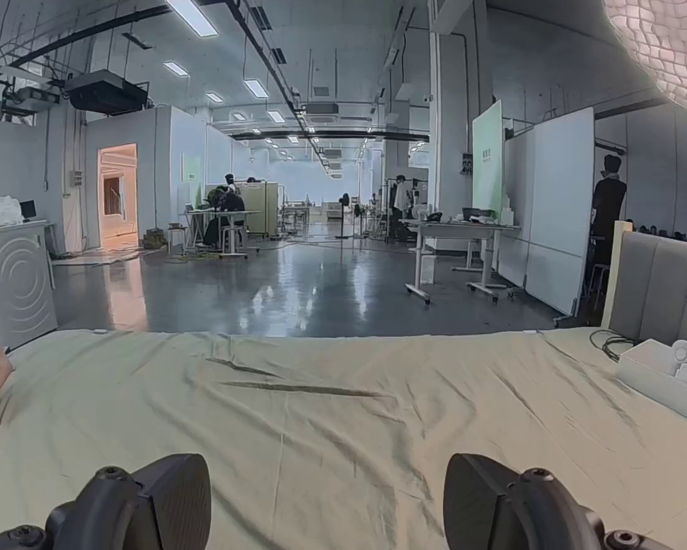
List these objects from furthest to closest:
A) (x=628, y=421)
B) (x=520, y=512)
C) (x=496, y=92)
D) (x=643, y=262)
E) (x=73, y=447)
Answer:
1. (x=496, y=92)
2. (x=643, y=262)
3. (x=628, y=421)
4. (x=73, y=447)
5. (x=520, y=512)

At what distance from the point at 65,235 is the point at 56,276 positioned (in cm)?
218.5

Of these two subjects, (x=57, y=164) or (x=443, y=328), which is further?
(x=57, y=164)

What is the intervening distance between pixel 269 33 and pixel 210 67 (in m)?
1.48

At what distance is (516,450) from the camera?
1.584ft

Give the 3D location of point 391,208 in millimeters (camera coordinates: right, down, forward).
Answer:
(950, -1341, 6929)

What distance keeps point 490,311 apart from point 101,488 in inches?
128.85

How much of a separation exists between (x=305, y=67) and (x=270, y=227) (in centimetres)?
372.9

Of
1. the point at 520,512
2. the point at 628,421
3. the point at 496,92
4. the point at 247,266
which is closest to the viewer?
the point at 520,512

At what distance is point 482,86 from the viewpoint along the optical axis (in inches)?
217.96

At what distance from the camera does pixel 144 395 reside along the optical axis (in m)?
0.62

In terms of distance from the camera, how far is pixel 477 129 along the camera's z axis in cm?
431.0

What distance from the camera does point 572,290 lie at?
2.63 metres

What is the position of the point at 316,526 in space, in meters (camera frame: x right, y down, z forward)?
(-0.030, 0.300, 0.349)

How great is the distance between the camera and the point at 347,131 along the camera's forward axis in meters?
7.12

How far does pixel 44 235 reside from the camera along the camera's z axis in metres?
1.98

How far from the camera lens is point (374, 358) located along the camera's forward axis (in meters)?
0.85

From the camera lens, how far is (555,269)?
291.7cm

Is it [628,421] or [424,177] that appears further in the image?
[424,177]

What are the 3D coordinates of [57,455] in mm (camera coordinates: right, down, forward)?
(-466, 283, 393)

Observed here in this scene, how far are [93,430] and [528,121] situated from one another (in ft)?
24.83

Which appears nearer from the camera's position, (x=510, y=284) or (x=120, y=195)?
(x=510, y=284)

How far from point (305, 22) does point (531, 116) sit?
476.9cm
